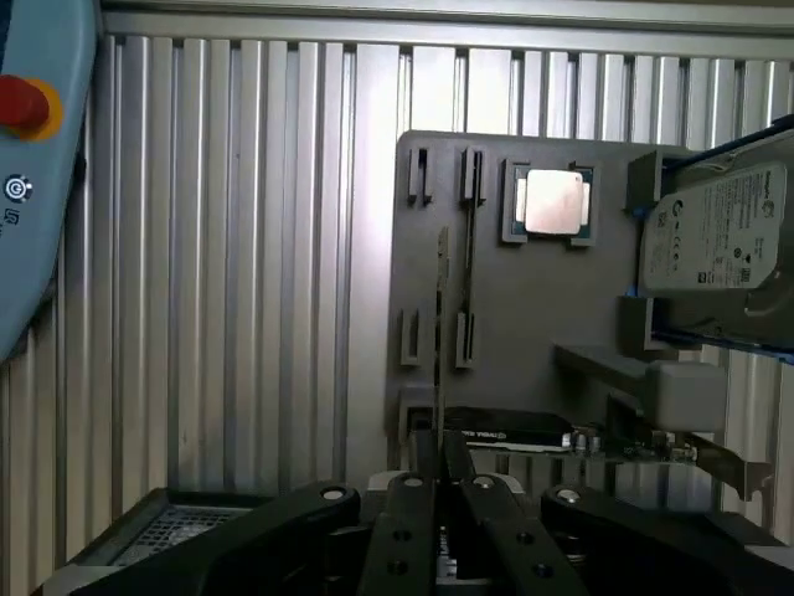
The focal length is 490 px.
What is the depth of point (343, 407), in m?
0.35
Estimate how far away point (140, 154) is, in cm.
34.0
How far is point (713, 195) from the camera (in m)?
0.26
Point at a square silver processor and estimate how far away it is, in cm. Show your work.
Pixel: (550, 201)
Edge pixels: (516, 202), (584, 202)
Size in the image = 584 - 516 = 68 px
True size ≈ 4.6 cm
Distance = focal length · true size / size in the image = 490 · 4.6 / 68 = 33.1 cm
